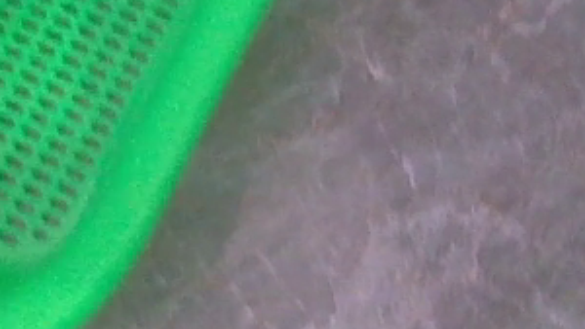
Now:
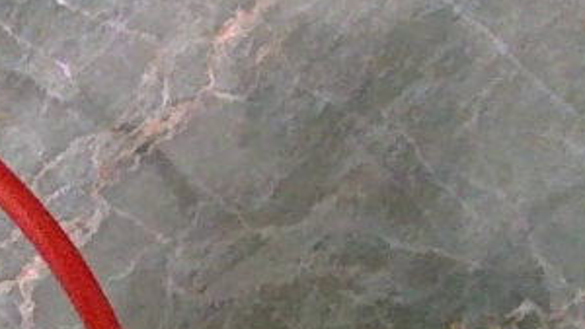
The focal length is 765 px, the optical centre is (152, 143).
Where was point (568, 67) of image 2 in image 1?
out of view
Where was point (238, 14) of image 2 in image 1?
out of view
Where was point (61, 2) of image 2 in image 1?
out of view
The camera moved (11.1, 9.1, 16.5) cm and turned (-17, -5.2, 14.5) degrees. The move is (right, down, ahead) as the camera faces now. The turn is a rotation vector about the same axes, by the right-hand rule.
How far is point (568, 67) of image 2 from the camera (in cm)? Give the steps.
In image 1: out of view, so can't triangulate
Estimated depth ~ 8.8 cm
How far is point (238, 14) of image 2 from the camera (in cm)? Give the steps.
In image 1: out of view, so can't triangulate
Estimated depth ~ 9.7 cm
